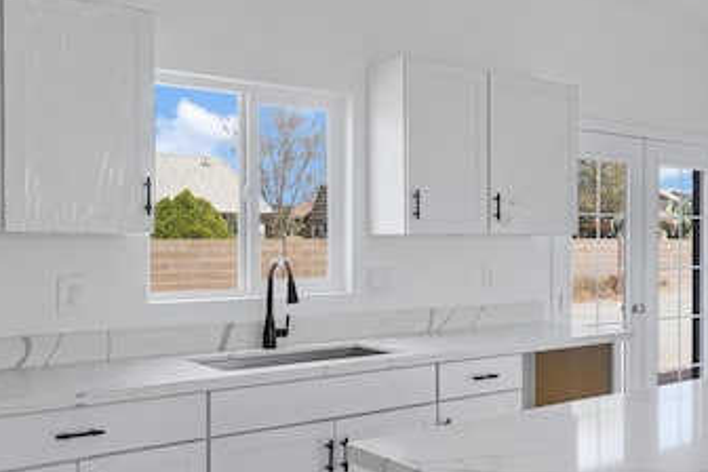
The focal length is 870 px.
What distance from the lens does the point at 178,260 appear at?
11.0ft

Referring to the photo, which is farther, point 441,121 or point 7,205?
point 441,121

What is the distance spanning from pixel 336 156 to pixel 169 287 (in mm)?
878

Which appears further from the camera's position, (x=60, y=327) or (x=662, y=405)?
(x=60, y=327)

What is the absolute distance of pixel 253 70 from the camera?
11.2 ft

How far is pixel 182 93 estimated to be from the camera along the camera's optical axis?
3386mm

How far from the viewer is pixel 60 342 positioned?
119 inches

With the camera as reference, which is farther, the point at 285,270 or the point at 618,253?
the point at 618,253

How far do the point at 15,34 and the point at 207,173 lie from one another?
0.94 metres

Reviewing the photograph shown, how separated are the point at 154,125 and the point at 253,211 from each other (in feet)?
2.06

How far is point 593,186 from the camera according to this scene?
4.50m

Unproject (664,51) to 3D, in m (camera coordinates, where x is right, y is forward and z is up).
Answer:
(1.79, 4.79, 1.07)

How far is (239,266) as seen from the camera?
3479 mm

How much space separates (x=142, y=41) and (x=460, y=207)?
1.44 meters

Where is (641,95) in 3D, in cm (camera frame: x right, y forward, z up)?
(161, 467, 79)

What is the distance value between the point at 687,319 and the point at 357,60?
268cm

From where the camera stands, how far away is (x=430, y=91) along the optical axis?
140 inches

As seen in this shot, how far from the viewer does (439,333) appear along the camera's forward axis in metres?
3.82

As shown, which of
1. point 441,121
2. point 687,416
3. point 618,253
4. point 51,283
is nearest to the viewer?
point 687,416

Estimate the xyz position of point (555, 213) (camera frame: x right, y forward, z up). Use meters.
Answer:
(0.94, 3.94, 0.10)

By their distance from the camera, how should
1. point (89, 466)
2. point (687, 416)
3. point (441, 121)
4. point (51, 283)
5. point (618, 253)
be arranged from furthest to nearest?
1. point (618, 253)
2. point (441, 121)
3. point (51, 283)
4. point (89, 466)
5. point (687, 416)

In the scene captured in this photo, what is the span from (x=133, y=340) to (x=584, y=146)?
2482 millimetres

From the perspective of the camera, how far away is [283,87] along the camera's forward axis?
3509 millimetres
